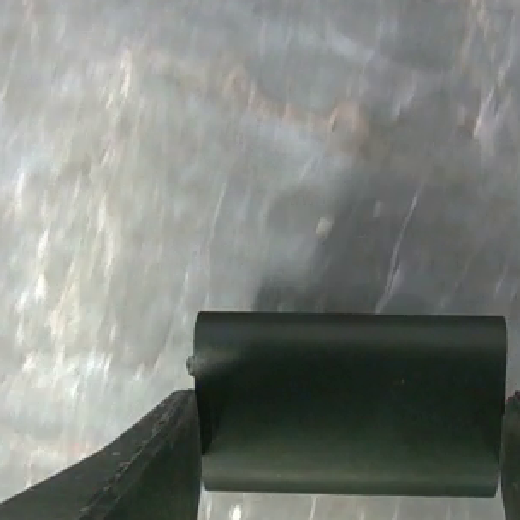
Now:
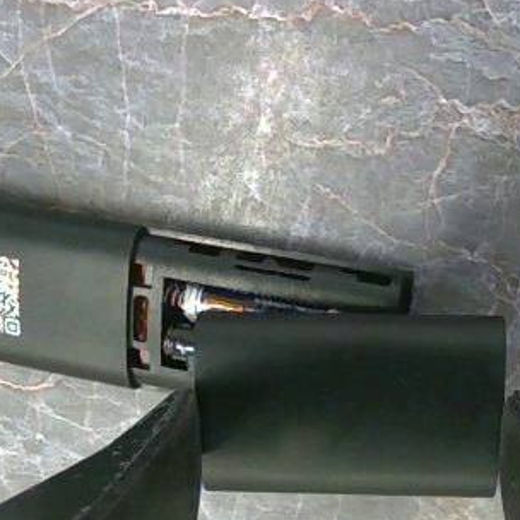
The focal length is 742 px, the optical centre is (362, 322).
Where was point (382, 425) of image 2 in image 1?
moved
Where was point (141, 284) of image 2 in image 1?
out of view
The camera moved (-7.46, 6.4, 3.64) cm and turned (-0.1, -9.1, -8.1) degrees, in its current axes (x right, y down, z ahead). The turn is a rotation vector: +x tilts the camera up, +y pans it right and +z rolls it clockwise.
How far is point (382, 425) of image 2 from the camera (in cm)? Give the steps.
Same point in image 1: it moved, so can't triangulate
Estimated depth ≈ 14.3 cm
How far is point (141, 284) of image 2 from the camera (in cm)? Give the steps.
Same point in image 1: out of view, so can't triangulate
Estimated depth ≈ 16.5 cm
